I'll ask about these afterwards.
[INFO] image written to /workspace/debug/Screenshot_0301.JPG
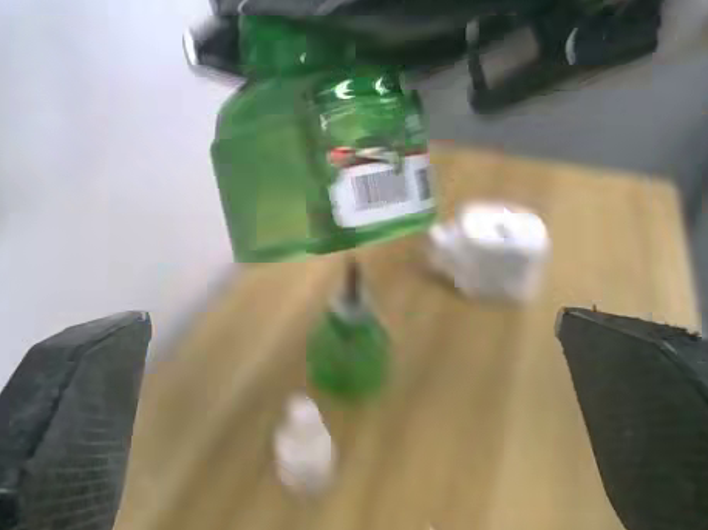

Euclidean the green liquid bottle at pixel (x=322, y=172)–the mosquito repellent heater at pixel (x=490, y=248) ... 30cm
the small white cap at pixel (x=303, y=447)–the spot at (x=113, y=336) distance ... 21cm
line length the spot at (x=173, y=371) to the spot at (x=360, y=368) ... 10cm
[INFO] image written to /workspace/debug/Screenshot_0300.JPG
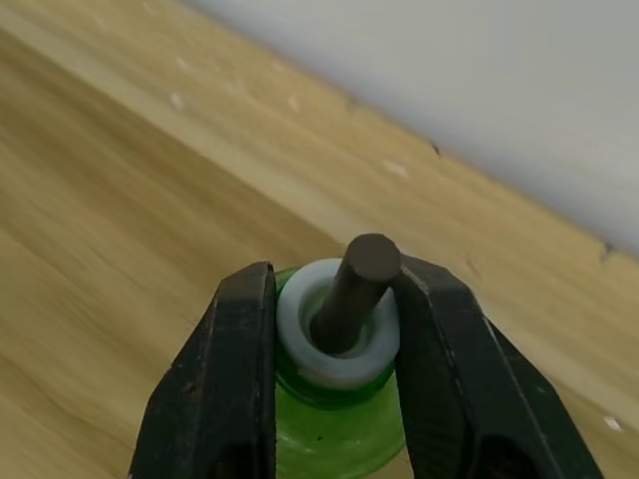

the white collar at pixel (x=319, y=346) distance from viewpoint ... 9cm
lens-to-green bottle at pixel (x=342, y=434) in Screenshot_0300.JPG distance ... 10cm
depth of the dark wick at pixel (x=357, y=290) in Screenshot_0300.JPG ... 7cm
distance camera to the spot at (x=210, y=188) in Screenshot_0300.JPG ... 18cm
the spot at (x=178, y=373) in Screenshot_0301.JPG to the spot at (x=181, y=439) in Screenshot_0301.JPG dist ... 5cm
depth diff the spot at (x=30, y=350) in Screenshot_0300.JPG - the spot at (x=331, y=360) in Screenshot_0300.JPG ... 5cm
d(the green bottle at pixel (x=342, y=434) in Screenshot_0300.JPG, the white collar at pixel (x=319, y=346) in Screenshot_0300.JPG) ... 2cm
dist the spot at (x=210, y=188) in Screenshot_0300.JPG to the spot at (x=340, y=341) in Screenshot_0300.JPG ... 11cm
